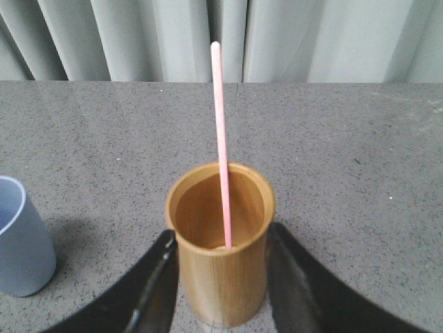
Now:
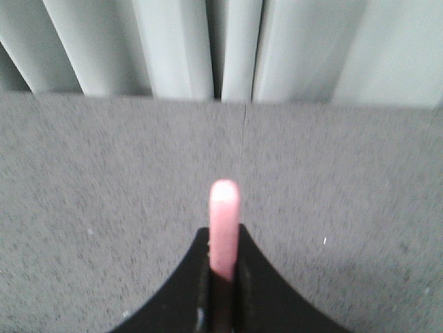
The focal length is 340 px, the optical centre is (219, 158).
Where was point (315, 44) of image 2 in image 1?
[287, 33]
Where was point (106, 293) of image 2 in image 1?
[132, 196]
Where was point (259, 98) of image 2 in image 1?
[248, 79]
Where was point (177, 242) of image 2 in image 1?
[185, 166]
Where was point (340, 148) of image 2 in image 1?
[310, 108]
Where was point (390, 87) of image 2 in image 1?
[348, 69]
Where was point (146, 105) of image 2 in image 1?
[160, 85]
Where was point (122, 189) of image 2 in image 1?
[142, 136]
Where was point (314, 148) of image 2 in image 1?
[290, 109]
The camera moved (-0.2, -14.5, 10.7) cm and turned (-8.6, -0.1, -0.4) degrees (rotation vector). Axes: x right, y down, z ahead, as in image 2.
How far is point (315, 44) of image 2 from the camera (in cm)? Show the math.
In image 1: (287, 33)
Lens distortion: small
Without the rotation = (287, 33) rotated by (8.6, 0.1, 0.4) degrees = (294, -28)
Disparity in y = -28 - 44 = -72 px
Pixels from centre = -28 - 158 = -186 px
Depth = (focal length * move down - pixels from centre * move ahead) / disparity = (340 * (-14.5) - (-186) * 10.7) / (-72) = (-4930 - (-1990.2)) / (-72) = -2939.8 / (-72) = 40.8 cm
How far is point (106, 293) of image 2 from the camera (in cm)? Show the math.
In image 1: (132, 196)
Lens distortion: small
Without the rotation = (132, 196) rotated by (8.6, 0.1, 0.4) degrees = (133, 144)
Disparity in y = 144 - 293 = -149 px
Pixels from centre = 144 - 158 = -14 px
Depth = (focal length * move down - pixels from centre * move ahead) / disparity = (340 * (-14.5) - (-14) * 10.7) / (-149) = (-4930 - (-149.8)) / (-149) = -4780.2 / (-149) = 32.1 cm
